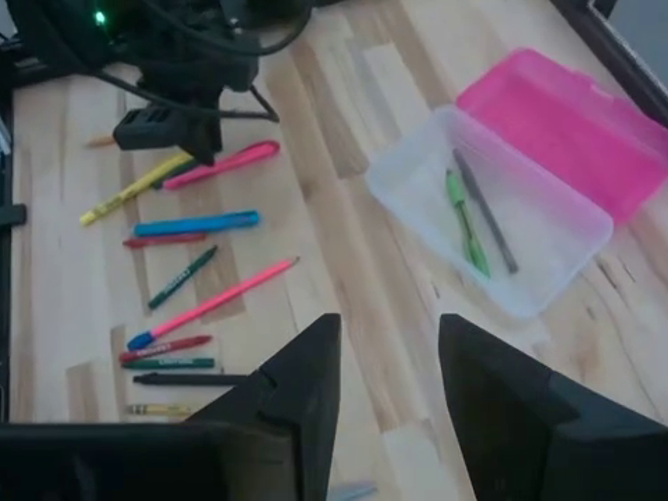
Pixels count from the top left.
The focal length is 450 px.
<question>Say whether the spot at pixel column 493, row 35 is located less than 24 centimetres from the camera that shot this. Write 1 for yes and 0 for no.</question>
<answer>0</answer>
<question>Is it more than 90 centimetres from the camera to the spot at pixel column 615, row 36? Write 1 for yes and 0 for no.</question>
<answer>0</answer>
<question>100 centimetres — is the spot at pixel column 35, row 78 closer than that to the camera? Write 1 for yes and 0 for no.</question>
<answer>1</answer>
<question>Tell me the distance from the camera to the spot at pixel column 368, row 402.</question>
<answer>Roughly 39.6 centimetres from the viewpoint.</answer>
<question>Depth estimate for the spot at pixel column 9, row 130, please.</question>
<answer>It's about 57.6 centimetres away.</answer>
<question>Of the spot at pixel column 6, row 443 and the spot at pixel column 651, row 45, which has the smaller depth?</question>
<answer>It's the spot at pixel column 6, row 443.</answer>
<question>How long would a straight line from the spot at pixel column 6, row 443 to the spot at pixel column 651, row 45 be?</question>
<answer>Roughly 228.3 centimetres in a straight line.</answer>
